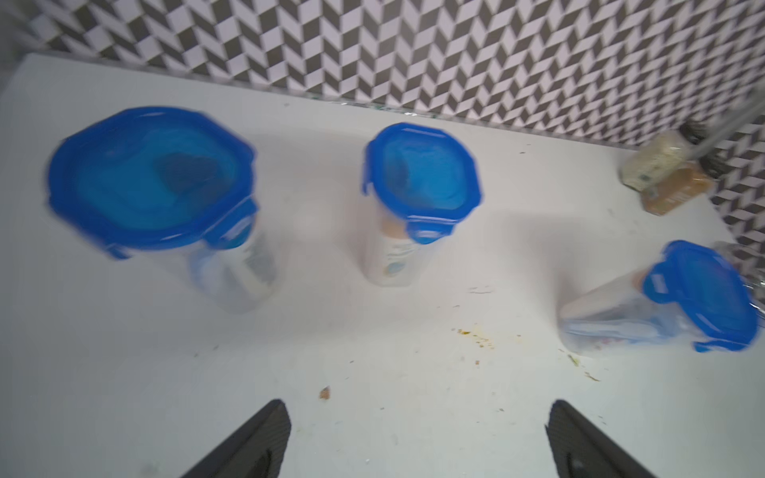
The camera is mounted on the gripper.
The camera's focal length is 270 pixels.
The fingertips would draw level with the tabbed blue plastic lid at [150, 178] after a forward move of 8.6 cm.
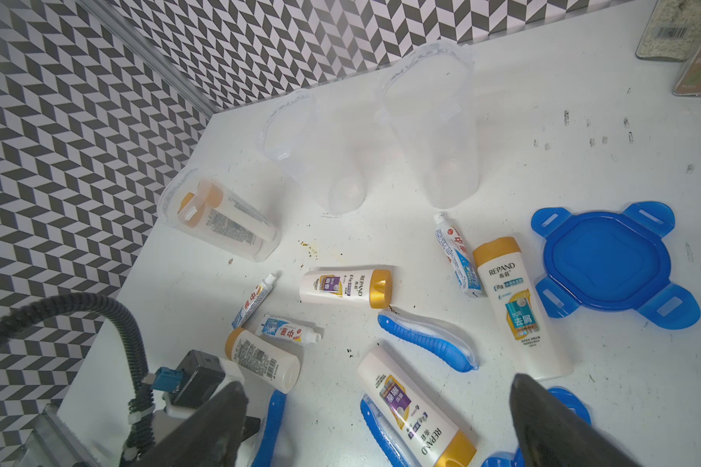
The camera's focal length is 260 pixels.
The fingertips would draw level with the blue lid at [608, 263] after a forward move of 13.4 cm.
